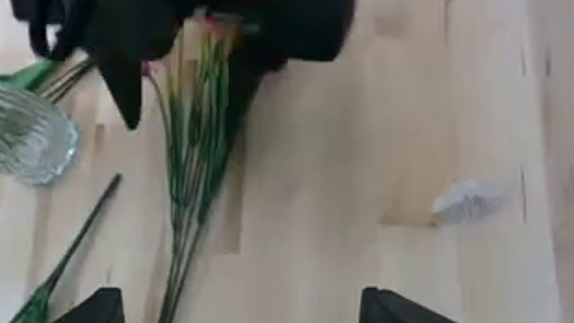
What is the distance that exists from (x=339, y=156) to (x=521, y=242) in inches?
4.54

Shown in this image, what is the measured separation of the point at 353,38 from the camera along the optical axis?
1.398 feet

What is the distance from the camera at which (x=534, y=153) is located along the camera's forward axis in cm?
36.0

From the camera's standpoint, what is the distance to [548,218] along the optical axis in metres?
0.344

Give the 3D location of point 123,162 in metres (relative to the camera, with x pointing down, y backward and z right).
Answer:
(0.000, -0.447, -0.125)

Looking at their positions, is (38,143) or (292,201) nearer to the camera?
(292,201)

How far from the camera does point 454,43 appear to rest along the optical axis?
0.402 meters

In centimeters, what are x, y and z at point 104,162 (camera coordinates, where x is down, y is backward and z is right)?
(0.0, -45.2, -14.1)

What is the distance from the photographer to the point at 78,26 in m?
0.320

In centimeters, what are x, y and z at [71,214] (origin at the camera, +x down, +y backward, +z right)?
(4.0, -44.3, -16.6)

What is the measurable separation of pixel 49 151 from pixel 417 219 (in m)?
0.276

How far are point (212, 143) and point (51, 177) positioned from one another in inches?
5.62

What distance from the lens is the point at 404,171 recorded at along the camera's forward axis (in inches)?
14.87

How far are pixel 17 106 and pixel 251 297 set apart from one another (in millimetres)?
221

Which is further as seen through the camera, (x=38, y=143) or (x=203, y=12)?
(x=38, y=143)

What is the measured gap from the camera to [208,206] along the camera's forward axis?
16.05 inches

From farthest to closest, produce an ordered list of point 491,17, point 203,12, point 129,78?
1. point 491,17
2. point 129,78
3. point 203,12

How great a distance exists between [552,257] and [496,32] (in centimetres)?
14.2

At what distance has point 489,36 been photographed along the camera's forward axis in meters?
0.398

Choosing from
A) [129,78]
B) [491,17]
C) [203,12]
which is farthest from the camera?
[491,17]

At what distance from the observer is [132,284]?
402 mm

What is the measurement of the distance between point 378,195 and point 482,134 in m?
0.068
